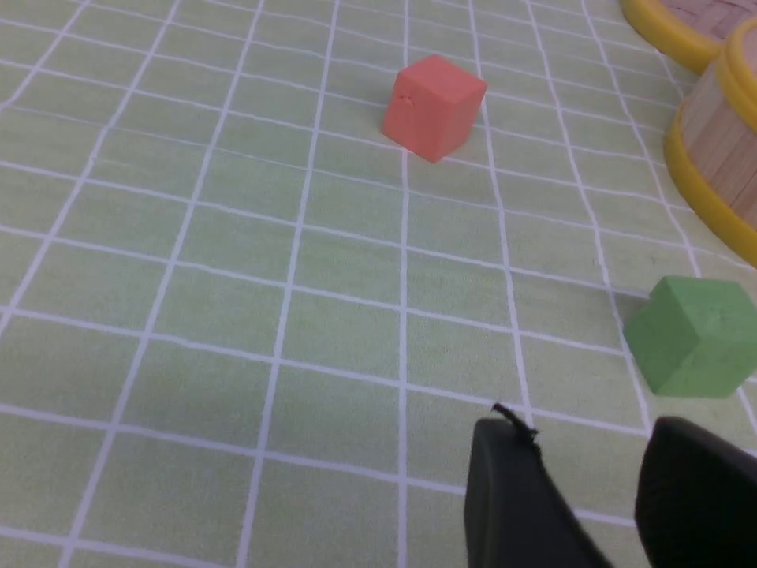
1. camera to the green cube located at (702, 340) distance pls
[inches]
~10 in
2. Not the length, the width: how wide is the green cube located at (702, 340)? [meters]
~0.05 m
